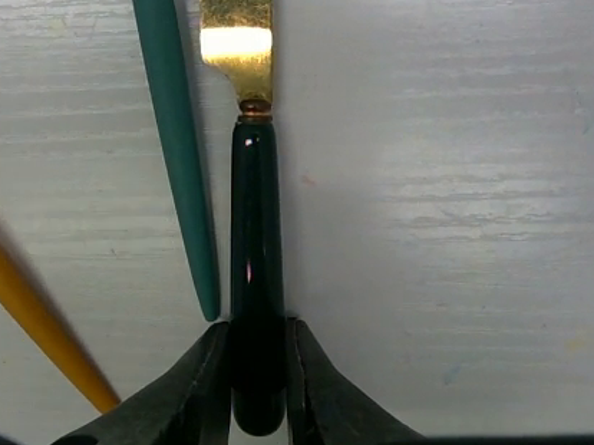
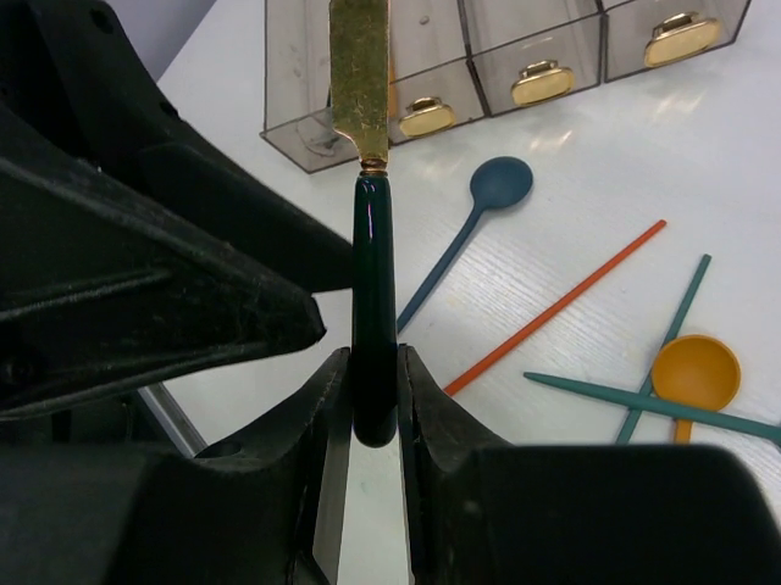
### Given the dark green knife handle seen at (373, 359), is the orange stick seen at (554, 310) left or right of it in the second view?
right

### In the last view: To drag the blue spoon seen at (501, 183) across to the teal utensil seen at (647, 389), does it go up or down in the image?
down

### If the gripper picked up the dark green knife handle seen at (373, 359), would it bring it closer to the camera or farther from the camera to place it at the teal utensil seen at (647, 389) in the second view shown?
farther

